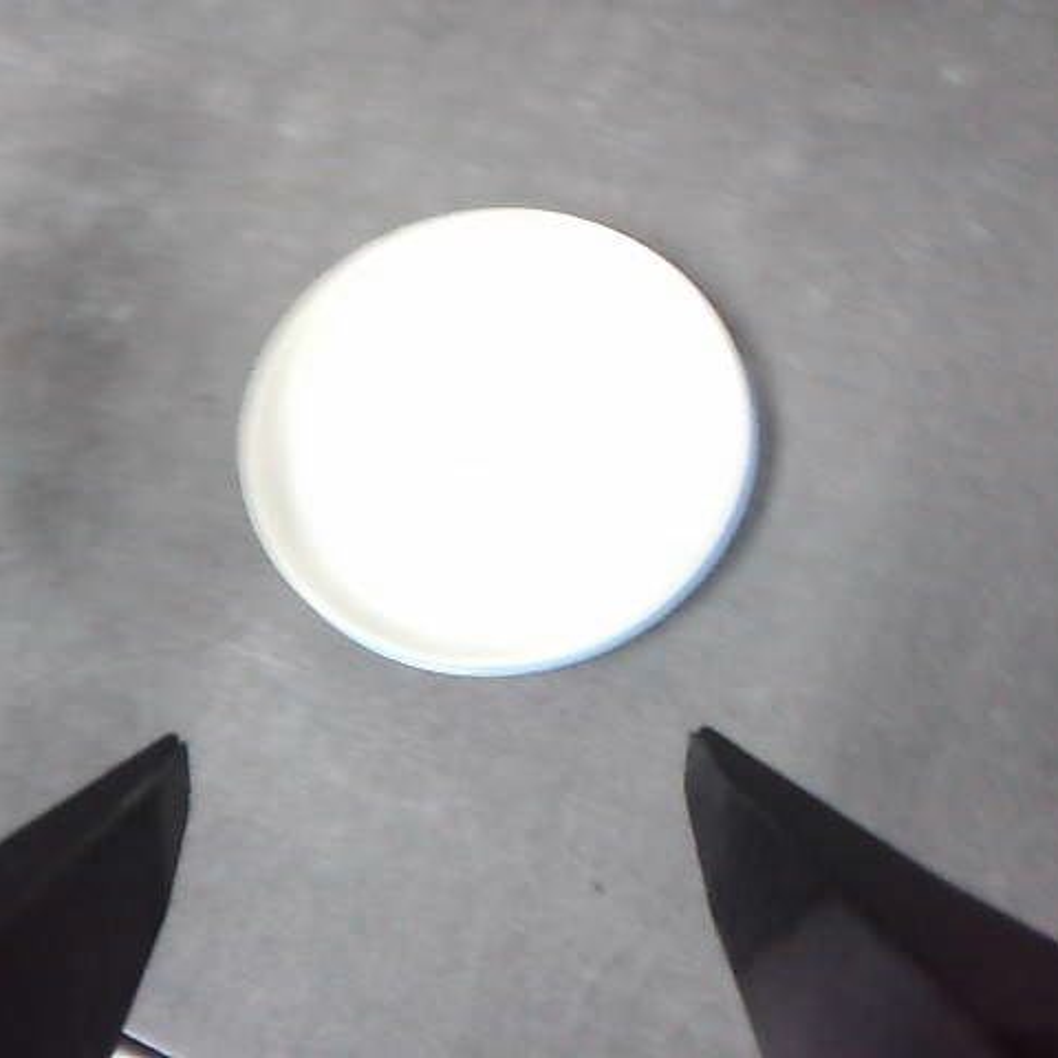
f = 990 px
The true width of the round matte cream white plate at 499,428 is 21 centimeters.
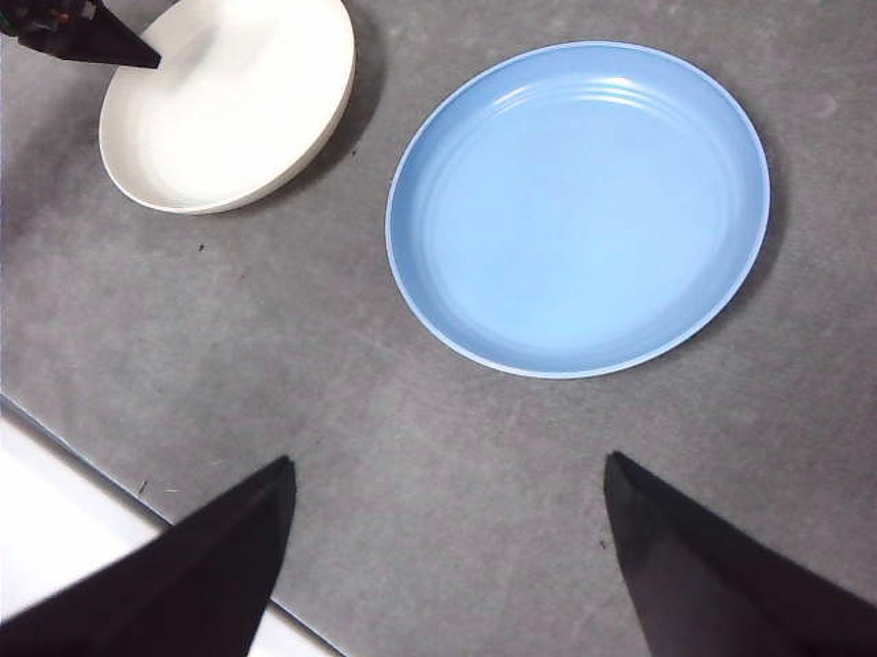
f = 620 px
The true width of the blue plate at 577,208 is 20 centimeters.
